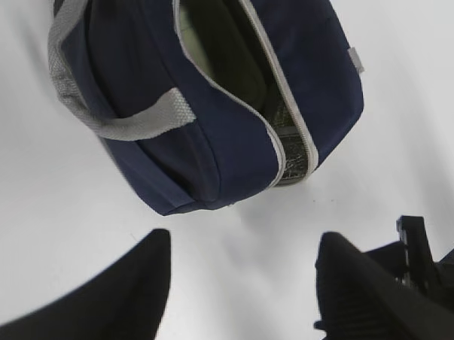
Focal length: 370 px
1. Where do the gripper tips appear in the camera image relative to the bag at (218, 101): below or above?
below
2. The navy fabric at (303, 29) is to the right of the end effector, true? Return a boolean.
true
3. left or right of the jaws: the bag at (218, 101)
left
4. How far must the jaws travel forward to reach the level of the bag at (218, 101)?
0.093 m
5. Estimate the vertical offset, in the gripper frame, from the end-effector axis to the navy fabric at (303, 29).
0.070 m up
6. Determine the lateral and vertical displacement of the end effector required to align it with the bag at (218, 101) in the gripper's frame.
0.015 m left / 0.036 m up
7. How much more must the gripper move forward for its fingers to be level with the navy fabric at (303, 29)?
0.188 m
